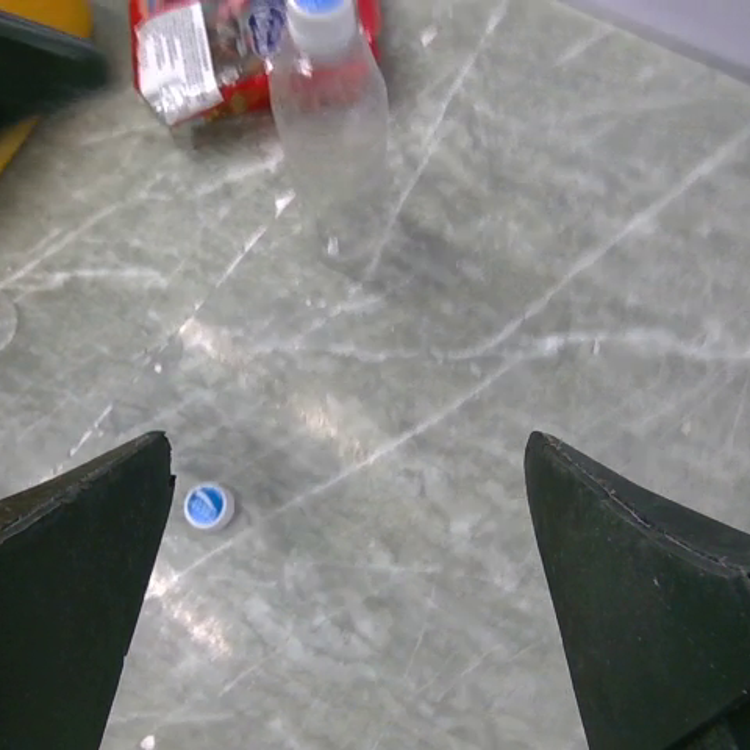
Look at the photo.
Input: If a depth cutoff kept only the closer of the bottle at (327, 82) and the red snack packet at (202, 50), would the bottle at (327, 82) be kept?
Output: yes
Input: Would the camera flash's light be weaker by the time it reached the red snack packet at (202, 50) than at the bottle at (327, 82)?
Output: yes
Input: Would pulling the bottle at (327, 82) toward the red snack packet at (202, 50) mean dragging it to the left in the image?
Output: yes
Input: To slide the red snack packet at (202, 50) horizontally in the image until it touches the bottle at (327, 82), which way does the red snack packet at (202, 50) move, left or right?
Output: right
